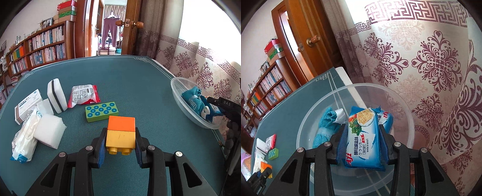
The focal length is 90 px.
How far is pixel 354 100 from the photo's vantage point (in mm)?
233

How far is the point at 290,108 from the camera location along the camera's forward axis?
31.6 centimetres

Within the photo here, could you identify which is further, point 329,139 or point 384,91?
point 384,91

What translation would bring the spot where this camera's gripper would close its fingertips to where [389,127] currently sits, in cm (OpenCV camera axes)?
(4.5, 0.5, 1.5)

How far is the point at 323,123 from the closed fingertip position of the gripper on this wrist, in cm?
6.8

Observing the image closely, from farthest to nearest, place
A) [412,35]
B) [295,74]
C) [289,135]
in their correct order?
1. [295,74]
2. [289,135]
3. [412,35]

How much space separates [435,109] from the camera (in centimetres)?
21.1

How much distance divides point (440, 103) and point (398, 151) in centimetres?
21.3

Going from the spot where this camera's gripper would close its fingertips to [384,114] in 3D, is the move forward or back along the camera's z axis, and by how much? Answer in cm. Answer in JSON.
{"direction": "forward", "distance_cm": 2.4}

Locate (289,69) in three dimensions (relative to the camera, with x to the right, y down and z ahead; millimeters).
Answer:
(-1053, -483, 987)

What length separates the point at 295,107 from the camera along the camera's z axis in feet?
1.019

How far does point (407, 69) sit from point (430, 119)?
0.196m

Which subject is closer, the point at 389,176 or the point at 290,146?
the point at 389,176

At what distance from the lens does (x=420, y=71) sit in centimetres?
17.3

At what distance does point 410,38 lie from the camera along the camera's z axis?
0.128m

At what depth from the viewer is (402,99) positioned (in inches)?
5.95

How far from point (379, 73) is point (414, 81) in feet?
1.035

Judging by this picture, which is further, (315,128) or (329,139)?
(315,128)

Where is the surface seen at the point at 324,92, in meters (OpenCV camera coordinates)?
(-0.131, -0.035, 0.313)

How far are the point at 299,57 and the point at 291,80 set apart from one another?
40.8cm

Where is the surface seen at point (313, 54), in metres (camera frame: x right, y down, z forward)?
(-0.310, -0.308, 0.484)

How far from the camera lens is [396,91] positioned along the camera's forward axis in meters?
0.230

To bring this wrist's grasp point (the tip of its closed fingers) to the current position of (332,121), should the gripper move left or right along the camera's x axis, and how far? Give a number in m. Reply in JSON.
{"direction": "left", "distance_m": 0.048}

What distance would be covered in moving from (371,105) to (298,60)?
142.9 cm

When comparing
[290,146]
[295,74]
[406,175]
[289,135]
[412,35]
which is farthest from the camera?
[295,74]

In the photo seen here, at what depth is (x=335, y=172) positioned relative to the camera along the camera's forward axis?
121 millimetres

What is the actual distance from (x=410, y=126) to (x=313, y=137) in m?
0.196
